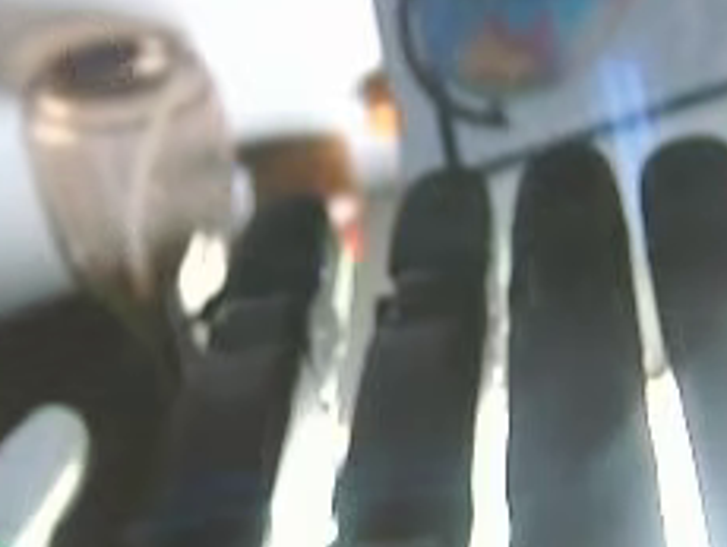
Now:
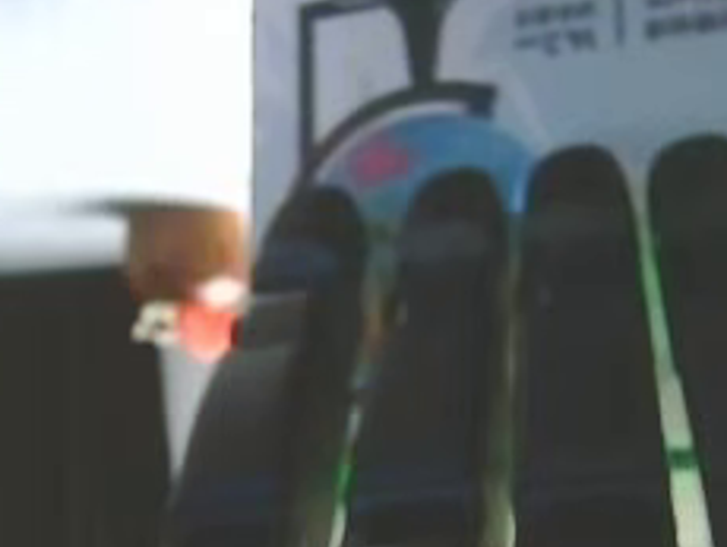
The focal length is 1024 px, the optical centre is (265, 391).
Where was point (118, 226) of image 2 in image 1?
[243, 181]
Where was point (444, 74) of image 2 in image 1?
out of view
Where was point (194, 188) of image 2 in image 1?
[306, 113]
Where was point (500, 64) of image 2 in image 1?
out of view
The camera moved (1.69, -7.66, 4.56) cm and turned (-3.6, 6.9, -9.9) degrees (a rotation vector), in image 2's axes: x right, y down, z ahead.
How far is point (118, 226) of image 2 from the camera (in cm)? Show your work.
Same point in image 1: (243, 181)
Lens distortion: small
Corrected for the turn = (243, 181) rotated by (3.6, -6.9, 9.9) degrees = (161, 100)
Shift in y = 100 − 226 = -126 px
Pixels from centre = 100 − 391 = -291 px
Depth = (focal length × move down − pixels from centre × move ahead) / shift = (1024 × (-7.66) − (-291) × 4.56) / (-126) = (-7843.84 − (-1326.96)) / (-126) = -6516.88 / (-126) = 51.7 cm
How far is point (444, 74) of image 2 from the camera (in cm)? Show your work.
Same point in image 1: out of view, so can't triangulate
Depth ≈ 20.3 cm
